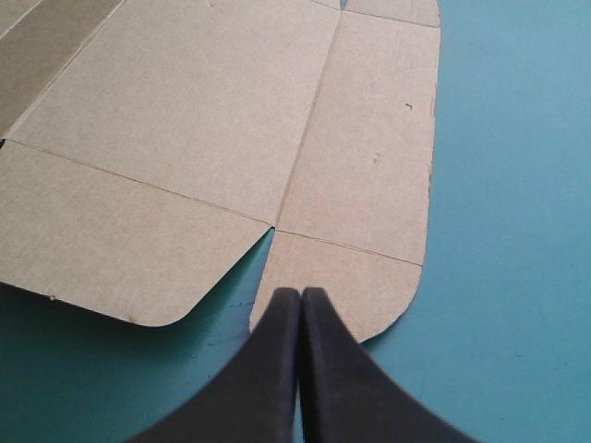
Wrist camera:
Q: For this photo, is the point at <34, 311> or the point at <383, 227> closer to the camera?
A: The point at <34, 311>.
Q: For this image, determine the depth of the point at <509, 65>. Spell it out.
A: Forty-two centimetres.
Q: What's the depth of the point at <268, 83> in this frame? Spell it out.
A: Thirty-eight centimetres.
